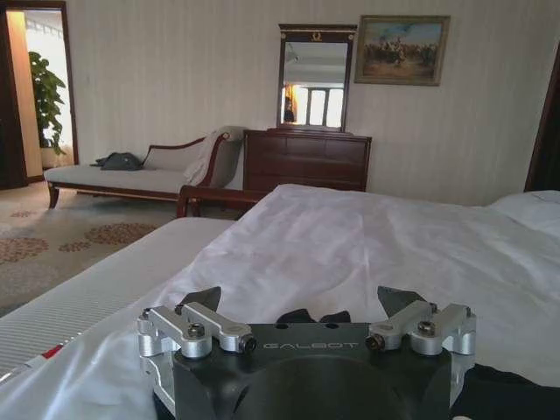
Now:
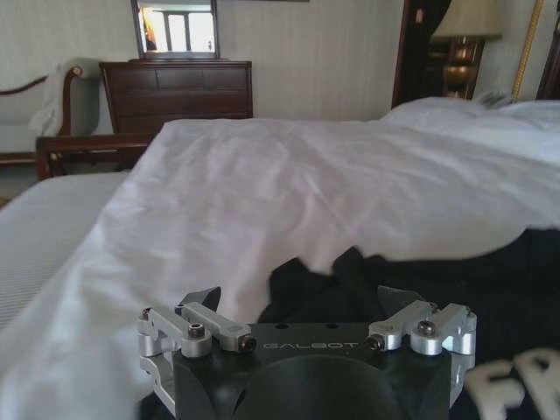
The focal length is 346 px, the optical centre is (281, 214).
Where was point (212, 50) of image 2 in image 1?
[340, 124]
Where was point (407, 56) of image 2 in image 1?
[547, 142]
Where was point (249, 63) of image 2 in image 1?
[369, 138]
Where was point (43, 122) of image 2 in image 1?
[193, 173]
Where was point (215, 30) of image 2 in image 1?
[344, 107]
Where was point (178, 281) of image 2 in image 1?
[223, 307]
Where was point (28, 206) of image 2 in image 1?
[162, 236]
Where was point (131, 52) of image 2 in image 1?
[271, 122]
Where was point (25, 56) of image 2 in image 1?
[195, 122]
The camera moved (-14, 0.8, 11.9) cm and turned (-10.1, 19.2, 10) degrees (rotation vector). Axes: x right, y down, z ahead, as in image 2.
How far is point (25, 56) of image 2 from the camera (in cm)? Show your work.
Same point in image 1: (195, 122)
Lens distortion: small
Corrected for the turn = (195, 122) rotated by (10.1, -19.2, -10) degrees = (17, 62)
Parallax in x = 17 - 25 = -8 px, too small to triangulate
Estimated depth ~ 279.3 cm
